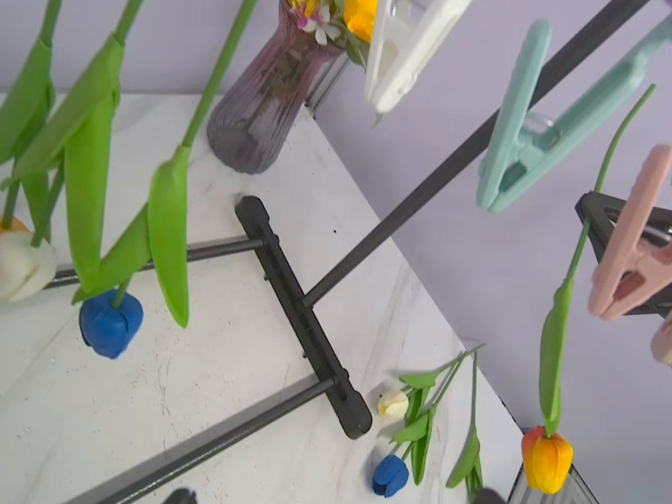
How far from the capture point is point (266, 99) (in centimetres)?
54.3

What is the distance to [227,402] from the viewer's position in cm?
42.1

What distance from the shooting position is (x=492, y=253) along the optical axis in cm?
71.3

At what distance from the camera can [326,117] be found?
867mm

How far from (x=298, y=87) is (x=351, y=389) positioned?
0.353 meters

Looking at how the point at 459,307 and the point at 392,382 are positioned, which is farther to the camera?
the point at 459,307

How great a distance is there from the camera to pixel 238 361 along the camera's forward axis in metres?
0.452

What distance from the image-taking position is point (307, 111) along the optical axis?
80.3cm

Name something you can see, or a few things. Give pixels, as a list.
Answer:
- white clothespin (406, 29)

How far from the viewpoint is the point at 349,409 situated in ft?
1.568

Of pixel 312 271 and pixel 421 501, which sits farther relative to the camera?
pixel 312 271

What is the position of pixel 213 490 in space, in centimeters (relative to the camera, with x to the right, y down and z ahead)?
(-11.1, 20.2, 37.0)

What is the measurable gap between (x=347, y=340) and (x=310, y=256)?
123mm

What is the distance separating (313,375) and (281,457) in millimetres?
101

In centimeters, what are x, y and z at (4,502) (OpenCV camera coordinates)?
(-23.4, 16.6, 28.9)

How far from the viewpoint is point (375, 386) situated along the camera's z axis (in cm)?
54.8

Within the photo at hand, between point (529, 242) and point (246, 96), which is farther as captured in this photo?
point (529, 242)

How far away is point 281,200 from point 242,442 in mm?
331
